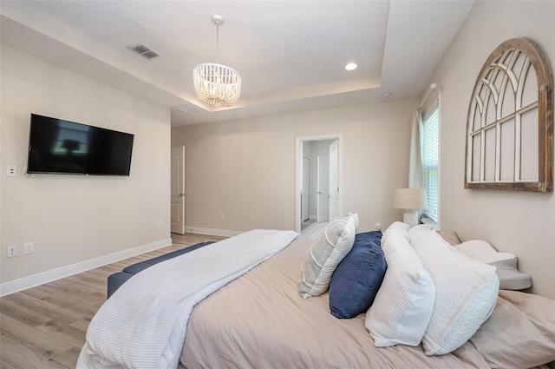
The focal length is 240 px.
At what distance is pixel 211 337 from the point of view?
110 centimetres

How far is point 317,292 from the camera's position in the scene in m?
1.34

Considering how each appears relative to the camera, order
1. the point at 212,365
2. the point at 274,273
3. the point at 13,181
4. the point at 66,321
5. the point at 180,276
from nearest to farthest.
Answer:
the point at 212,365, the point at 180,276, the point at 274,273, the point at 66,321, the point at 13,181

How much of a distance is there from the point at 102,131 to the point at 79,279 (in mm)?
1870

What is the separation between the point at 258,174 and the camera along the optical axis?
4.85 metres

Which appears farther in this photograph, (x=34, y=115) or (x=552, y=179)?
(x=34, y=115)

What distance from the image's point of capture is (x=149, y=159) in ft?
13.0

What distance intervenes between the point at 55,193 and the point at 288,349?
3296 mm

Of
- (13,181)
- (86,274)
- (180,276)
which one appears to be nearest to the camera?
(180,276)

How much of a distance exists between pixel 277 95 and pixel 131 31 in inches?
85.2

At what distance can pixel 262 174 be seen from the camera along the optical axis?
4.82 m

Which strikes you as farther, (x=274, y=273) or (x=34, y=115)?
(x=34, y=115)

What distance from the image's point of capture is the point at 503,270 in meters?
1.14

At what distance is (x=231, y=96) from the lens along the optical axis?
2.43 meters

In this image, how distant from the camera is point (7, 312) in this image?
6.85ft

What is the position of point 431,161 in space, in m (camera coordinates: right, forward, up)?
(1.97, 3.02, 0.30)

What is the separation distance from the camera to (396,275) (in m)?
0.97

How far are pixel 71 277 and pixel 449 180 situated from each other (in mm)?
4310

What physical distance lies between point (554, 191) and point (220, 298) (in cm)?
157

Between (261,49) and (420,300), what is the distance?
2.81 metres

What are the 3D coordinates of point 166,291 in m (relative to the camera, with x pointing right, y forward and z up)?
(-0.59, 1.26, -0.57)

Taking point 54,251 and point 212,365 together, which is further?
point 54,251

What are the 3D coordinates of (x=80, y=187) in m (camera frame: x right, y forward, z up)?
(-2.54, 3.04, -0.04)
